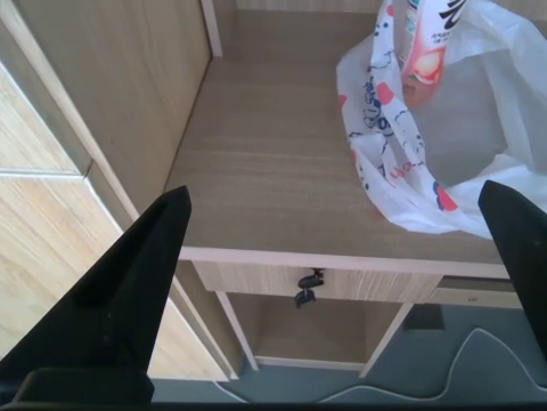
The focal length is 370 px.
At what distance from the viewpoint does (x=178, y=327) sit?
1.876 ft

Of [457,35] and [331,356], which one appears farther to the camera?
[331,356]

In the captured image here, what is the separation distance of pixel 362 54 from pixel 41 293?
0.508m

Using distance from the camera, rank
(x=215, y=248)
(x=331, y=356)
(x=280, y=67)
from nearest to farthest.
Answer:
(x=215, y=248) → (x=280, y=67) → (x=331, y=356)

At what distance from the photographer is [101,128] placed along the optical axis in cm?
30.1

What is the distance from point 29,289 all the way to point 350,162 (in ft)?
1.413

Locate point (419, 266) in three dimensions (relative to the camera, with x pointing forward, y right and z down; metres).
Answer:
(0.361, 0.145, 0.060)

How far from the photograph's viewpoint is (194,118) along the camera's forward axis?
48.7 centimetres

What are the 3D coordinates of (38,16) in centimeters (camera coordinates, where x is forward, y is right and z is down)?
(22.7, -13.3, -10.7)

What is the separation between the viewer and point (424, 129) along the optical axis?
1.470 ft

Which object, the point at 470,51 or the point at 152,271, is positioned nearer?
the point at 152,271

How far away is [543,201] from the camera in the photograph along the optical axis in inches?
12.55

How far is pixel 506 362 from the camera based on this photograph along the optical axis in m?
0.915

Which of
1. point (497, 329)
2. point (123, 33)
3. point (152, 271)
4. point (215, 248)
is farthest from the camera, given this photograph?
point (497, 329)

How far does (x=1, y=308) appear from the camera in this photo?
0.576 m

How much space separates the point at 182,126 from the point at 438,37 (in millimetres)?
310

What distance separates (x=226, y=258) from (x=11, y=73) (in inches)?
9.06

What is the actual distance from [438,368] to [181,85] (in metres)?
0.901

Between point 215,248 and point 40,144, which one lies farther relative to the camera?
point 215,248

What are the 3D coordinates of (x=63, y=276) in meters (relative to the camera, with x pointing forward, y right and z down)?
(0.454, -0.241, 0.083)

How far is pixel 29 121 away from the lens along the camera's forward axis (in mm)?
255

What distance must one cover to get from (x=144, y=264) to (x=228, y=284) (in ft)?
1.298

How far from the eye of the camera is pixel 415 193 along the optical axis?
34.5 cm
